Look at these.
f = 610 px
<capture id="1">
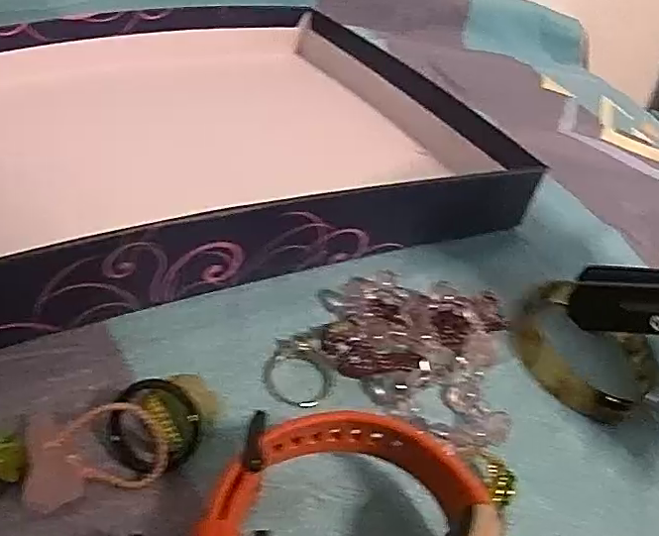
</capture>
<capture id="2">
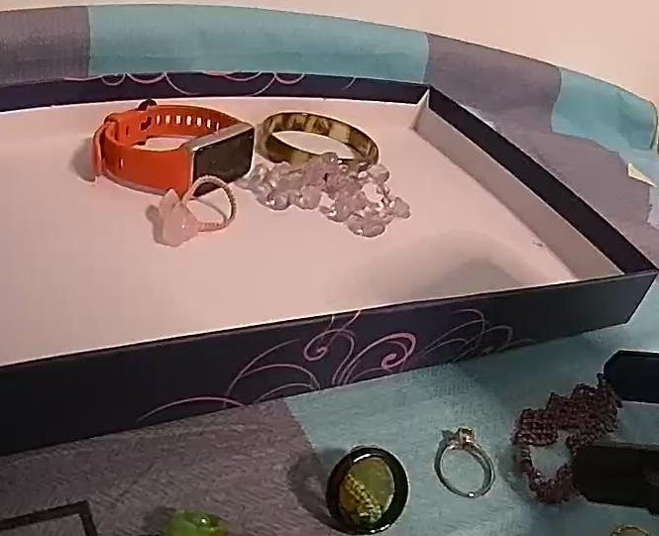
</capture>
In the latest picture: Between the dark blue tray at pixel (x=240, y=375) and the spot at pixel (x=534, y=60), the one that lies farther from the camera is the spot at pixel (x=534, y=60).
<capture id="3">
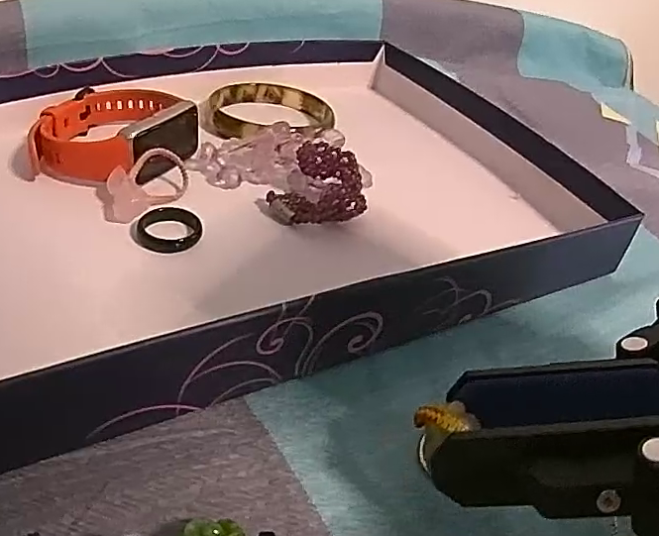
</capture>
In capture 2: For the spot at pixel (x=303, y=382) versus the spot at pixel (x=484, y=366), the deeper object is the spot at pixel (x=484, y=366).
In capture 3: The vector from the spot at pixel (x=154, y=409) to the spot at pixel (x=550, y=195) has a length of 22 centimetres.
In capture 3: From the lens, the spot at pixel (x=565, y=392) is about 13 centimetres away.
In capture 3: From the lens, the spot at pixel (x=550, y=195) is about 28 centimetres away.
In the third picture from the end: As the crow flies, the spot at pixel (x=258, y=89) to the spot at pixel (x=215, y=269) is 16 centimetres.
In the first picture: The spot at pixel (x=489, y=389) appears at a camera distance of 18 centimetres.
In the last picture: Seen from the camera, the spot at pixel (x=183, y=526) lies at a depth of 12 centimetres.
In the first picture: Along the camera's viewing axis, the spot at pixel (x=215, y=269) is 18 centimetres out.
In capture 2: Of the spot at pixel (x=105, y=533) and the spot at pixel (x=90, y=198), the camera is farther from the spot at pixel (x=90, y=198).
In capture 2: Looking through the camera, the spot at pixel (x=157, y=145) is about 28 centimetres away.
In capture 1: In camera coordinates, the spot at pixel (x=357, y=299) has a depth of 19 centimetres.
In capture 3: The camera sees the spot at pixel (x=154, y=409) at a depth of 14 centimetres.
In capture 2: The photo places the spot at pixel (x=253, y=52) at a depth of 39 centimetres.
